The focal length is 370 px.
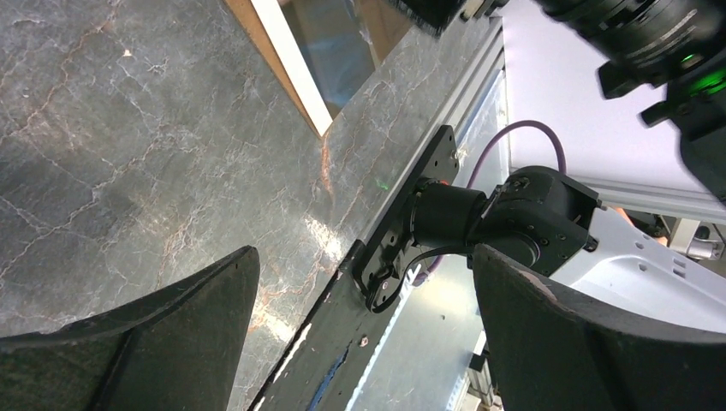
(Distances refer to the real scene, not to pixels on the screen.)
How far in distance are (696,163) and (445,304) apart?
0.369 m

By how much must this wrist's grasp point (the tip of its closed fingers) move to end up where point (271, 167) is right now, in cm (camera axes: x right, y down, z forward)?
(-5.4, -4.1, 6.5)

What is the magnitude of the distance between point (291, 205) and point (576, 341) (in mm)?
185

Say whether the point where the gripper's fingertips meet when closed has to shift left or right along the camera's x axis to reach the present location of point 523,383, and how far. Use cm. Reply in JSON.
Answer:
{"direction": "right", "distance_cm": 4.4}

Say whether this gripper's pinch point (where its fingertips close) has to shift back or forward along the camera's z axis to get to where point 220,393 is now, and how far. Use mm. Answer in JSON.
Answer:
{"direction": "back", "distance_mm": 39}

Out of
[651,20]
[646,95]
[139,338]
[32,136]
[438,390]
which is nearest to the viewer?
[139,338]

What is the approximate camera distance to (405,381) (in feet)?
1.460

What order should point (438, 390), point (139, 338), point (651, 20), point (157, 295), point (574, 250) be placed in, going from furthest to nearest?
point (438, 390) > point (574, 250) > point (651, 20) > point (157, 295) > point (139, 338)

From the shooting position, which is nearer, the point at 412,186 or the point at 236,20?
the point at 236,20

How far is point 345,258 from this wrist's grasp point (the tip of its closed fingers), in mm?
150

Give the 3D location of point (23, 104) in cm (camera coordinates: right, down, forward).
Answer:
(-11.4, -3.4, 12.1)

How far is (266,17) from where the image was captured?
19.0 centimetres

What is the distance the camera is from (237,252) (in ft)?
0.432

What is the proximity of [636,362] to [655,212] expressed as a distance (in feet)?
2.157

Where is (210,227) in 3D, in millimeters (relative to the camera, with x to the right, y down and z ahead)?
(-81, 10, 188)

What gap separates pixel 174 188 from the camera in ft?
0.553

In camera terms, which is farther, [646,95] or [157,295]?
[646,95]

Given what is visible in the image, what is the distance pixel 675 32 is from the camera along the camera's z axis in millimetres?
173

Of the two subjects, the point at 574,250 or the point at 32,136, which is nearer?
the point at 32,136

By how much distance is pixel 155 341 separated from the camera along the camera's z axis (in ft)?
0.251

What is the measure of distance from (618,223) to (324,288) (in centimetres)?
22.8

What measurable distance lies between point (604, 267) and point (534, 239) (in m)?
0.050

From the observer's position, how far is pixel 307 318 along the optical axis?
10.77 inches

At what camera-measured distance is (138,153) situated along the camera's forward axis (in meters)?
0.153

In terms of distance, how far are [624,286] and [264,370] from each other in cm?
25.7

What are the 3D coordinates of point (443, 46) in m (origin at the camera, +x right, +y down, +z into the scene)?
(0.075, -0.160, 0.368)

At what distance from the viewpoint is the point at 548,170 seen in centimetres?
30.3
